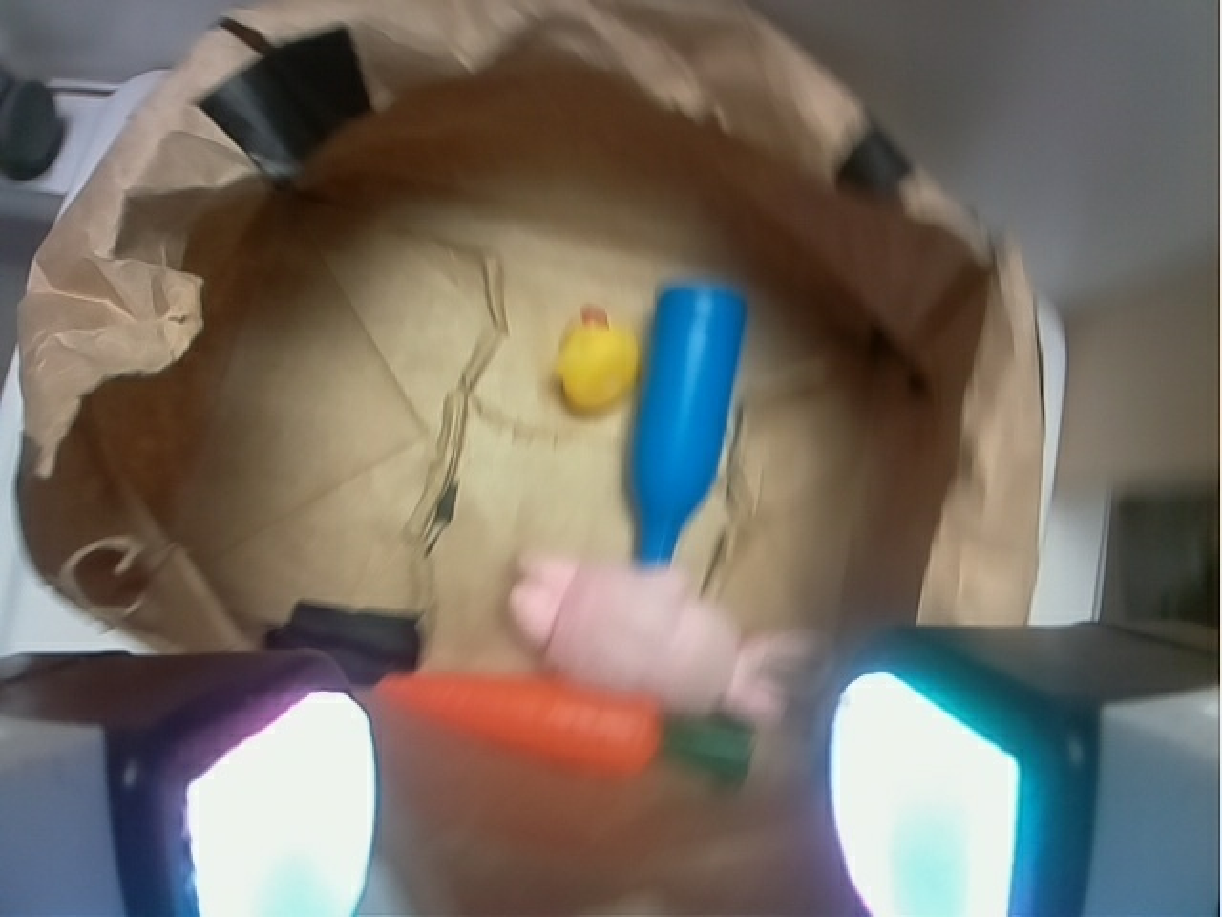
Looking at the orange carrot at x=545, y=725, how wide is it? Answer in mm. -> 24 millimeters
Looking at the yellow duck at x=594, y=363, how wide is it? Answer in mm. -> 30 millimeters
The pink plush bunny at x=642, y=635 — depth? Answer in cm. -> 19.1 centimeters
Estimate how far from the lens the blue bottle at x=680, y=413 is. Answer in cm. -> 21.2 centimeters
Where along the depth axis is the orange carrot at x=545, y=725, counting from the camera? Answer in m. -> 0.197 meters
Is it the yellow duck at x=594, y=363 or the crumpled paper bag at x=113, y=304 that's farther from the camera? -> the yellow duck
